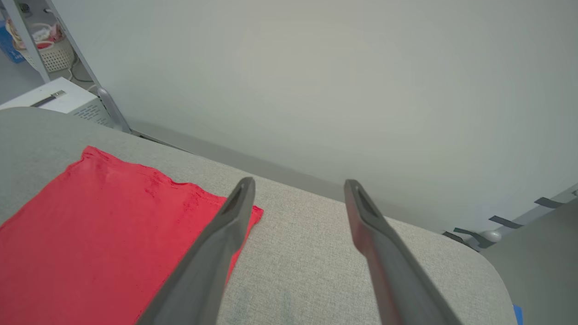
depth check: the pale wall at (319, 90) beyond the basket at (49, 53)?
no
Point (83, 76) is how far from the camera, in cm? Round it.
approx. 119 cm
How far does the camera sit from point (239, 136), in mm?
approx. 616 mm
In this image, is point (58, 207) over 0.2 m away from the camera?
yes
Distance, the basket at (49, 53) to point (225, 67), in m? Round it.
approx. 1.32 m
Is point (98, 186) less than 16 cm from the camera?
no
